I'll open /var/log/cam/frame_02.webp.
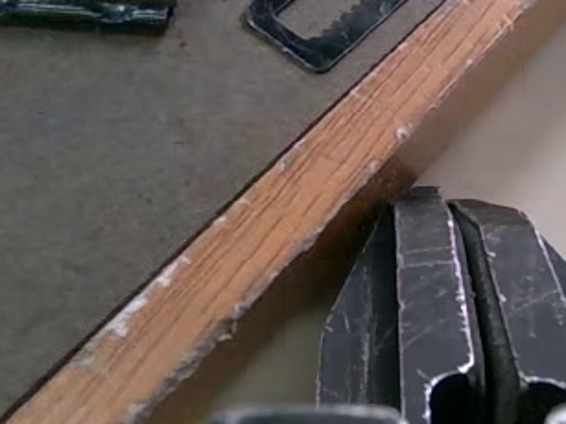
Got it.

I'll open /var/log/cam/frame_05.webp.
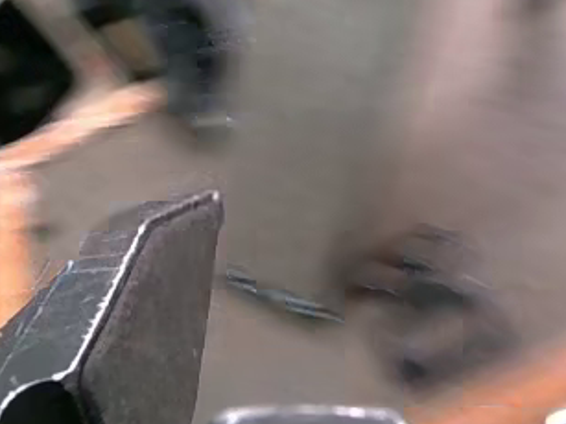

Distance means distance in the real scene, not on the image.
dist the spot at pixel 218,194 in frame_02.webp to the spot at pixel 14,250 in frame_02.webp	2.3 cm
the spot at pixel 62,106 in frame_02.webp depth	9.6 cm
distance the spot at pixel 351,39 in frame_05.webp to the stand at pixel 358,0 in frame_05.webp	0.7 cm
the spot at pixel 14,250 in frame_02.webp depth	8.6 cm
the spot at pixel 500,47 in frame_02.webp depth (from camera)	9.6 cm
